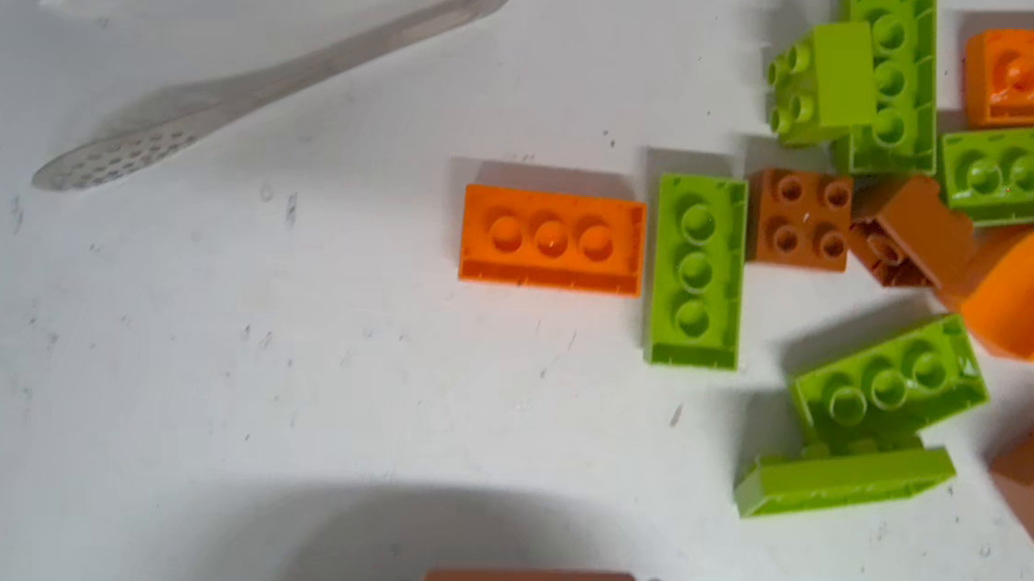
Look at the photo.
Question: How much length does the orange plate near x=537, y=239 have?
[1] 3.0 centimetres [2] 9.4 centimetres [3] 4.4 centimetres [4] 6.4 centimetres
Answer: [4] 6.4 centimetres

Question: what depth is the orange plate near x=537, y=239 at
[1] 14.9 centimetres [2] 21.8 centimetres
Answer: [2] 21.8 centimetres

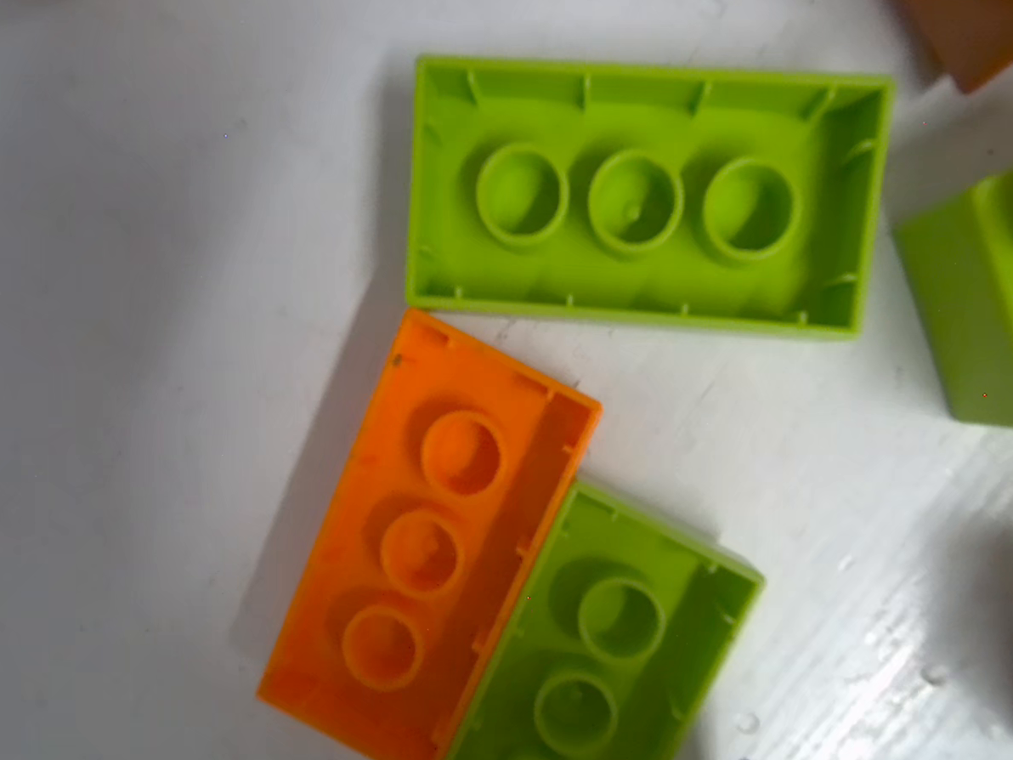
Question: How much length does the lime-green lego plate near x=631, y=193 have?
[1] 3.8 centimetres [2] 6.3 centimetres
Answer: [2] 6.3 centimetres

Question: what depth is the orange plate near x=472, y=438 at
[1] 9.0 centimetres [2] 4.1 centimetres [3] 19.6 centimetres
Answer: [1] 9.0 centimetres

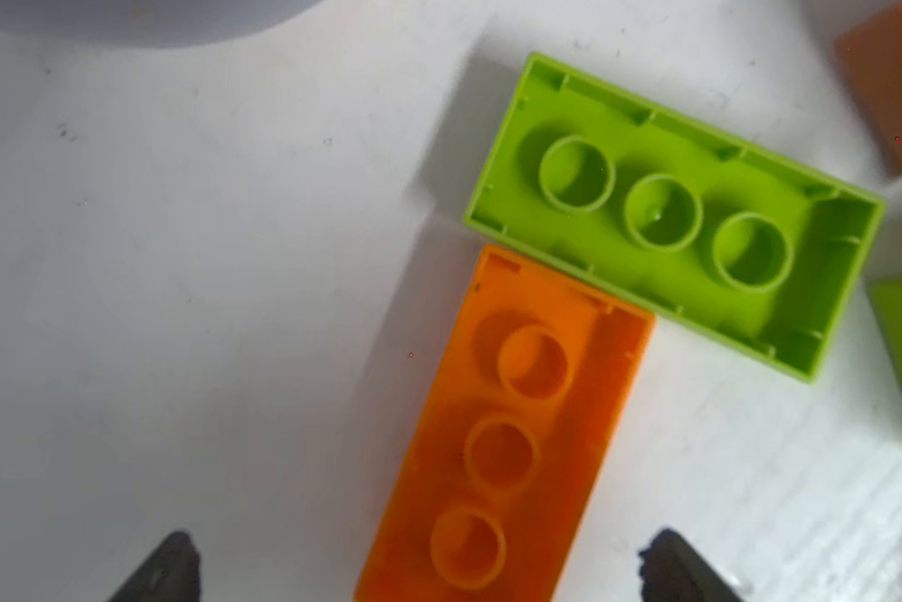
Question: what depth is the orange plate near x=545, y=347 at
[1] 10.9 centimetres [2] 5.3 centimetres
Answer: [1] 10.9 centimetres

